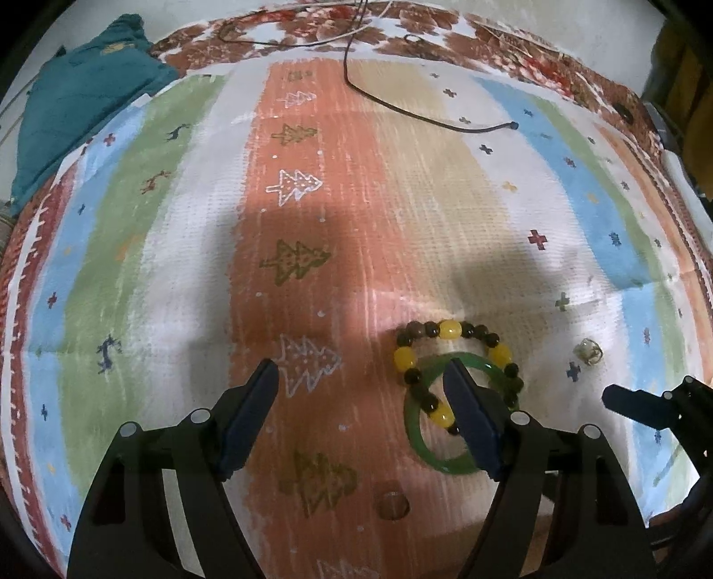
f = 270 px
By my estimate, pixel (582, 409) is fourteen centimetres from the camera.
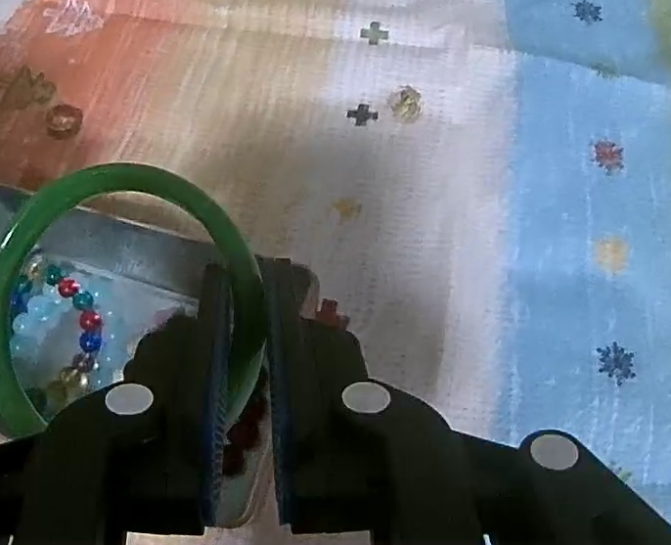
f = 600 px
By my estimate, pixel (435, 9) is thirty-four centimetres from the camera.
